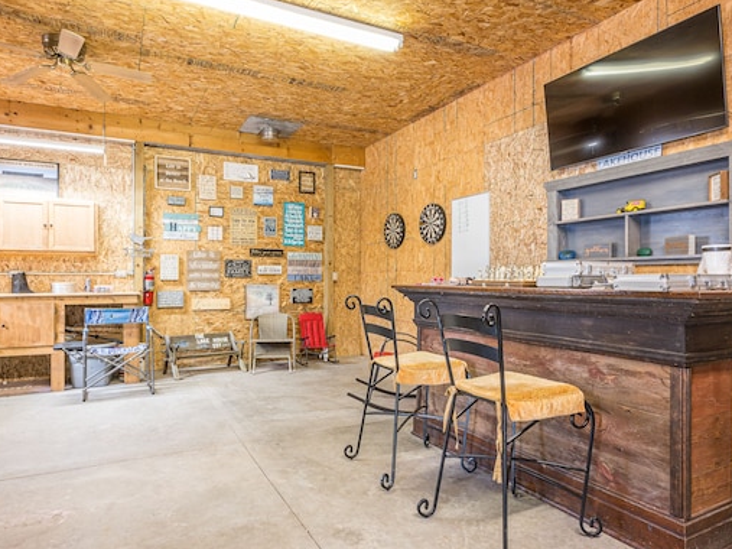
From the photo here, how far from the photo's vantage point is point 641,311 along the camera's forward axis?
2038 millimetres

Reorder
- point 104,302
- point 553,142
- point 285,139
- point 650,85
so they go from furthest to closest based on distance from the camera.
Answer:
point 285,139
point 104,302
point 553,142
point 650,85

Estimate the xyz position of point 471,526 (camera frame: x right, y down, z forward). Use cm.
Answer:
(50, 121, 224)

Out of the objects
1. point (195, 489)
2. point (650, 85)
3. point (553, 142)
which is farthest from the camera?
point (553, 142)

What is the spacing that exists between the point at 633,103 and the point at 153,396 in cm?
508

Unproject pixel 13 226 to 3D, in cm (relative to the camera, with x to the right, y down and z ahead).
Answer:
(-407, -56, 523)

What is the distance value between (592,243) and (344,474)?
283 centimetres

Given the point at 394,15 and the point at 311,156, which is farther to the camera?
the point at 311,156

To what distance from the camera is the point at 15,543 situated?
205 cm

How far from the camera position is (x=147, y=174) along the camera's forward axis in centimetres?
611

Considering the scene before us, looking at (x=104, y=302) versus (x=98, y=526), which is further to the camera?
(x=104, y=302)

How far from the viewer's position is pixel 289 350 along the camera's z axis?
6228 mm

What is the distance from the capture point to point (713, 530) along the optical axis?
79.7 inches

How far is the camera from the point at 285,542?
209cm

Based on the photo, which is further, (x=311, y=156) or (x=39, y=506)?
(x=311, y=156)

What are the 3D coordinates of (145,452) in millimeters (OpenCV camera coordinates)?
(-1551, 1250, 3191)

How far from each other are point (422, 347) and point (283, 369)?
3.07m

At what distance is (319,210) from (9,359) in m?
4.47

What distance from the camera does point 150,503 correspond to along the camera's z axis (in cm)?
245

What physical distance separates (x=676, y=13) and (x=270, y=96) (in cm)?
387

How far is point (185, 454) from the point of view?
316 cm

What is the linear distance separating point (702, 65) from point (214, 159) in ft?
18.1

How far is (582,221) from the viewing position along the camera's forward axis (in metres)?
4.04
